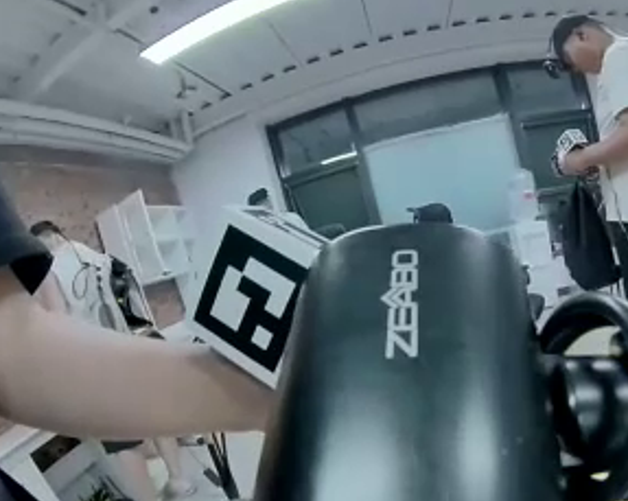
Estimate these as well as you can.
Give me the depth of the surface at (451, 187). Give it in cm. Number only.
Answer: 348
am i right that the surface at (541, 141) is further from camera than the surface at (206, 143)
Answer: no
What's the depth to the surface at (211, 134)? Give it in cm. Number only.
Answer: 397
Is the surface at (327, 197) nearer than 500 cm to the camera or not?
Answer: yes
